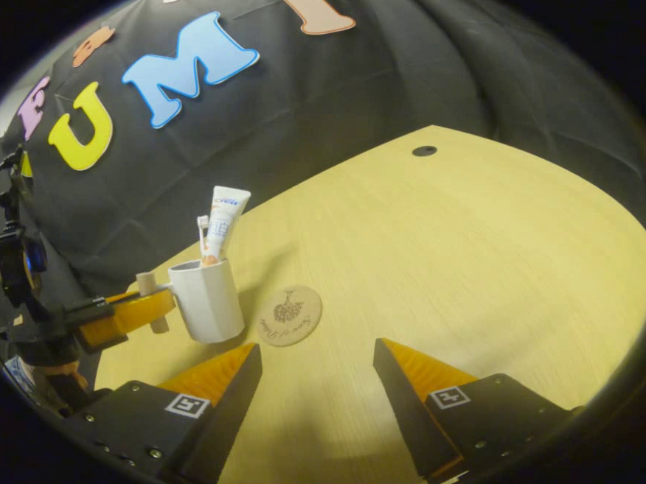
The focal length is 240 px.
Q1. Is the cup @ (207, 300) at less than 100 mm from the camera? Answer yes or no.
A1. no

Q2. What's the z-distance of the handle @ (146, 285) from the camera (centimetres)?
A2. Somewhere near 20.7 cm.

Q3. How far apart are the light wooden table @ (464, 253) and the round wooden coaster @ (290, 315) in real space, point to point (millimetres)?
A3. About 231 mm.

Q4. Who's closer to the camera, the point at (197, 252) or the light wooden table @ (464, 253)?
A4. It looks like the light wooden table @ (464, 253) is nearer.

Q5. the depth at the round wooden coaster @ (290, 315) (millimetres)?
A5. 282 mm.

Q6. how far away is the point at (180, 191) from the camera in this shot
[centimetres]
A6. Looks like 57.7 cm.

